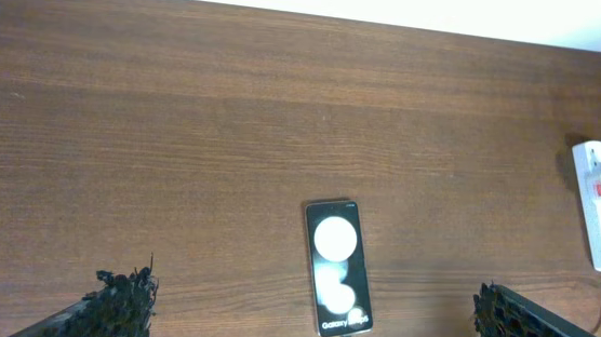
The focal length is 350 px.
the phone located at 334,231 length estimate - 17 centimeters
the phone located at 334,231 observed depth - 46 centimeters
grip width for the phone located at 334,231 - 7 centimeters
